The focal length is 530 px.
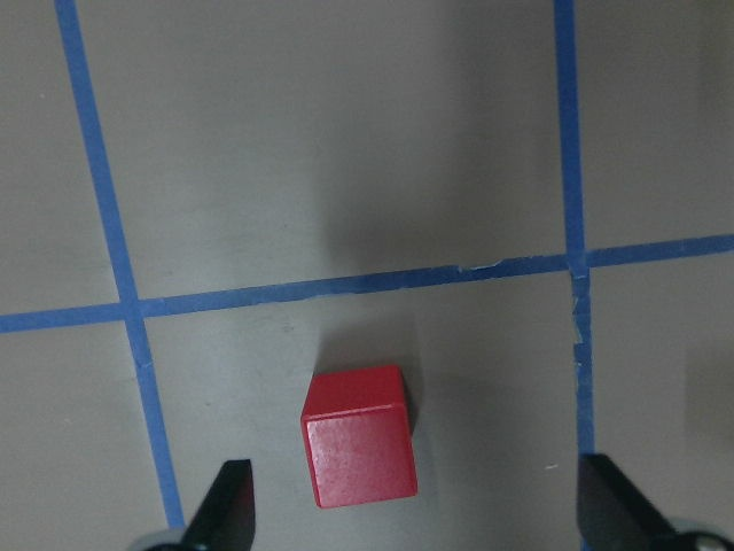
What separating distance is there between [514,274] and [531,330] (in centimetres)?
3.1

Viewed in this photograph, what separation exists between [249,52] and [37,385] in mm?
200

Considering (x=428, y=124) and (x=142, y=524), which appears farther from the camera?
(x=142, y=524)

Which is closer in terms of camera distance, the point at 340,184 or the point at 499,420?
the point at 340,184

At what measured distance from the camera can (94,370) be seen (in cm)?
27.2

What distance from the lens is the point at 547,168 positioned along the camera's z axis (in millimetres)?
252

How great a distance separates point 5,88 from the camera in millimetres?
241

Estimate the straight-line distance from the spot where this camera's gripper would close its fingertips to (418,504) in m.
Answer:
0.150

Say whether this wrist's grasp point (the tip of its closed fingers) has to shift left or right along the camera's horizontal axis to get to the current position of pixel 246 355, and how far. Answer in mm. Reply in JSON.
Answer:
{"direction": "left", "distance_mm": 76}

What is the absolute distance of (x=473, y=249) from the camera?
0.856ft

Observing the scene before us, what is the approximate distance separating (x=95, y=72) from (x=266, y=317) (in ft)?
0.450

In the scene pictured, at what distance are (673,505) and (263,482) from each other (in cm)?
22.8

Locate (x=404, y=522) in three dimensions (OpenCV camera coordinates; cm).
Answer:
(1.8, 13.8, 29.6)

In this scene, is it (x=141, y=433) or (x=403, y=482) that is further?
(x=141, y=433)

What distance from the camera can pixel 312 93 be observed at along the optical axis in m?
0.244

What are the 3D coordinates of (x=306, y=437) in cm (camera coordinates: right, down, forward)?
(-2.8, 7.0, 22.9)

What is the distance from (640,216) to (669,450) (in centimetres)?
13.1

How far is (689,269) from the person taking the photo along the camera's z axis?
0.265 metres

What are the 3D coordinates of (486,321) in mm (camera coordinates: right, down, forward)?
(58, 24, 269)

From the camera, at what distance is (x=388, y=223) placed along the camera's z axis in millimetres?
258

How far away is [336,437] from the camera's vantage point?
0.228 meters

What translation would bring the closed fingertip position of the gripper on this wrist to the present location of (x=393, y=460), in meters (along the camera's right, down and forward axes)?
(-0.002, 0.023, 0.072)

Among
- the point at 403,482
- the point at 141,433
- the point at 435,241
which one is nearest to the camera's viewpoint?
the point at 403,482

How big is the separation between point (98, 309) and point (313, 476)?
0.448 feet

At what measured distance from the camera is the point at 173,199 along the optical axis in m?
0.254

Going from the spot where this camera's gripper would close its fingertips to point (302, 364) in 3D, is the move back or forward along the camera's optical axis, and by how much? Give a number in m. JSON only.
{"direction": "forward", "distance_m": 0.113}

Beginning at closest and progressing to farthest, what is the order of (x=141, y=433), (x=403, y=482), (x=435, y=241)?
(x=403, y=482) → (x=435, y=241) → (x=141, y=433)
